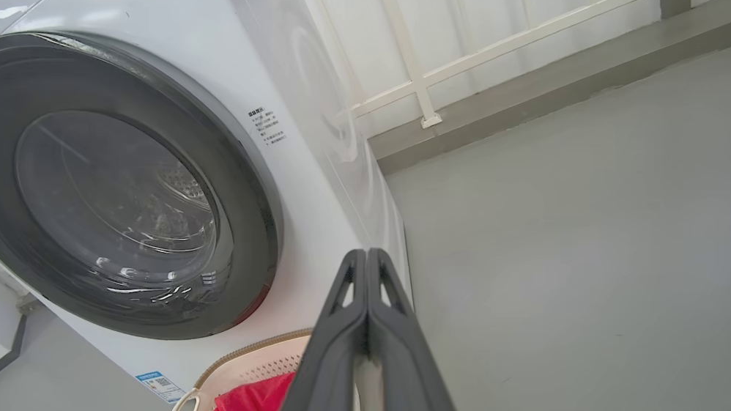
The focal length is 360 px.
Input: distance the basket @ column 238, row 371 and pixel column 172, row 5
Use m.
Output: 0.580 metres
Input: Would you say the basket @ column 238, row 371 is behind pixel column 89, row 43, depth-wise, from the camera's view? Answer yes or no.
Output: Yes
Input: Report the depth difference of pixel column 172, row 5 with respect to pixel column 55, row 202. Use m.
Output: -0.170 metres
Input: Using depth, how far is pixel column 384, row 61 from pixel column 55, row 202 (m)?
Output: 1.034 metres
